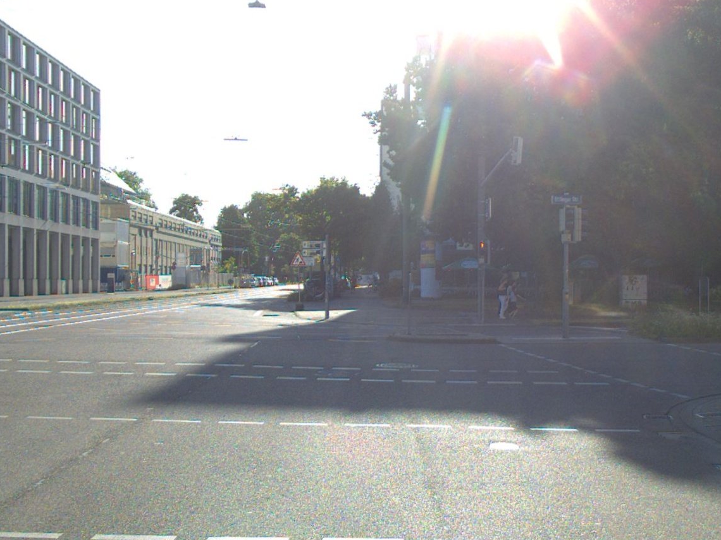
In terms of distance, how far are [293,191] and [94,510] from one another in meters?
72.6

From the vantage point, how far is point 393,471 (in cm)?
857

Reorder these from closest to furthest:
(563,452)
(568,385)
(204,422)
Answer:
(563,452)
(204,422)
(568,385)

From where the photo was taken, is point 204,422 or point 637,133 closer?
point 204,422

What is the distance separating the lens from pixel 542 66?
49.4 metres

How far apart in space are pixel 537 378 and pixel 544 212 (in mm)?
27796

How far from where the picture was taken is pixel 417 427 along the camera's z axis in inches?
437

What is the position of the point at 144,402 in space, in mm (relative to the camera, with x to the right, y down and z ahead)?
(-2704, 1583, 12917)

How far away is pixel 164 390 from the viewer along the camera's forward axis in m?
14.2

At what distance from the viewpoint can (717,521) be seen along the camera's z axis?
6809mm

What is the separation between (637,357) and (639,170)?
74.1 feet

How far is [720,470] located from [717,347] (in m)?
14.5

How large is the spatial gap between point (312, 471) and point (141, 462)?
1.49 m

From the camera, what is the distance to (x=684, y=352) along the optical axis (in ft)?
70.0

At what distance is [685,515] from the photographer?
7.05 metres

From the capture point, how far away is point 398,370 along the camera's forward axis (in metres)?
18.0

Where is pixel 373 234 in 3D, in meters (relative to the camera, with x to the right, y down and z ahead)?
(0.96, -2.54, 75.90)

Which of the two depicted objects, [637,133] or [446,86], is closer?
[637,133]

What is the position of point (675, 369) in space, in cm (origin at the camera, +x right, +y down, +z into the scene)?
(570, 172, 1826)

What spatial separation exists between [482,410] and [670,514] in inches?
225

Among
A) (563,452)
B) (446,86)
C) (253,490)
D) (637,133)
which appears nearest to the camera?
(253,490)

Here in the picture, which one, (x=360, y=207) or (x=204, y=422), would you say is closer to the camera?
(x=204, y=422)

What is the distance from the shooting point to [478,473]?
28.2ft
